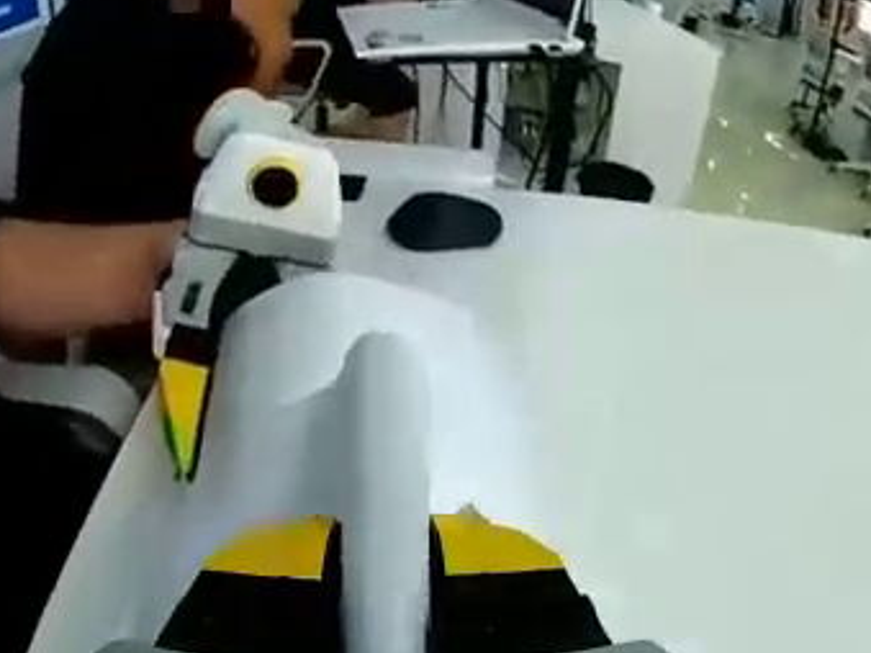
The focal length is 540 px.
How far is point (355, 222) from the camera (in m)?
0.498
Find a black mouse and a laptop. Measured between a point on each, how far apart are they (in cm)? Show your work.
Black mouse: pixel (432, 222), depth ~ 47.5 cm
Laptop: pixel (522, 11), depth ~ 63.7 cm
Difference across the image ~ 33.2 cm
Depth difference = 63.7 - 47.5 = 16.2 cm
Total distance = sqrt(difference across the image**2 + depth difference**2) = sqrt(33.2**2 + 16.2**2) = 36.9 cm
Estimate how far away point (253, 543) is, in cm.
8.9
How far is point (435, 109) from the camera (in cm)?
175.2
